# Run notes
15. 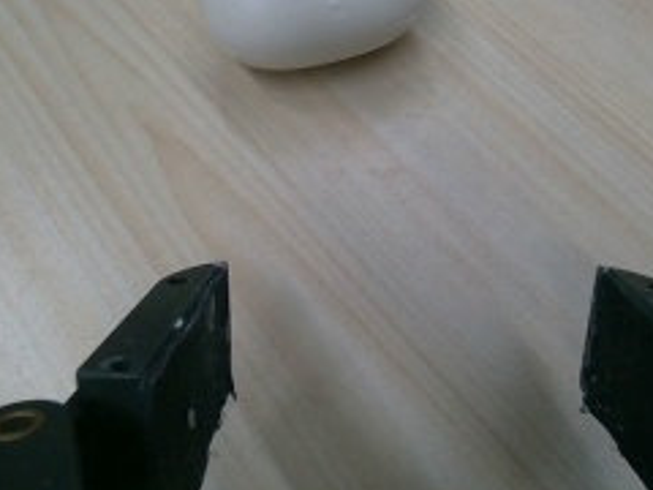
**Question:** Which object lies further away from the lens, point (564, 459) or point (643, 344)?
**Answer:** point (564, 459)

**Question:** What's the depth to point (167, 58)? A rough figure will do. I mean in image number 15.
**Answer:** 15 cm

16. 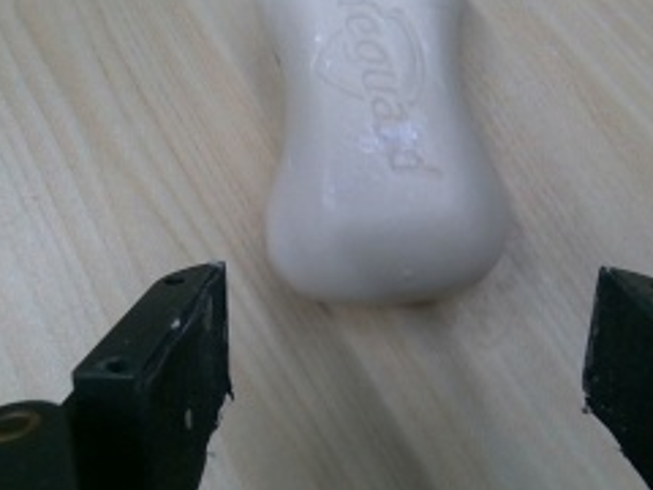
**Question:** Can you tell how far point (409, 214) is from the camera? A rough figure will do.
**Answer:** 12 cm

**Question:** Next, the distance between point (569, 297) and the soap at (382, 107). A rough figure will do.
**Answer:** 7 cm

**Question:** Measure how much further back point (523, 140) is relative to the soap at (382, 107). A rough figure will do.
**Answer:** 3 cm

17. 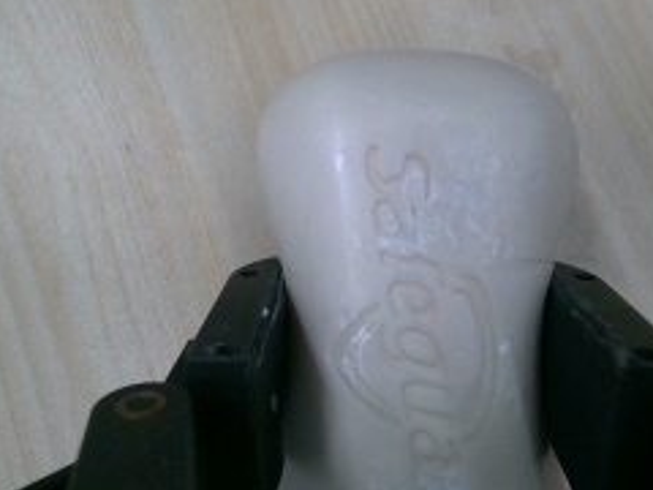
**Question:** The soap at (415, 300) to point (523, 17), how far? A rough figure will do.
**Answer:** 9 cm

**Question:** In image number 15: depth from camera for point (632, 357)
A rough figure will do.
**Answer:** 8 cm

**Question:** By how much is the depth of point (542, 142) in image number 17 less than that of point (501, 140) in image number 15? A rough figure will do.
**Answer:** 6 cm

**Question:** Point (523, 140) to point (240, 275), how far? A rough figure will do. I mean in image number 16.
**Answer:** 8 cm

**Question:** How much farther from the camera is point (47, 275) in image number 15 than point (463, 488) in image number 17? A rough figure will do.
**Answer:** 6 cm

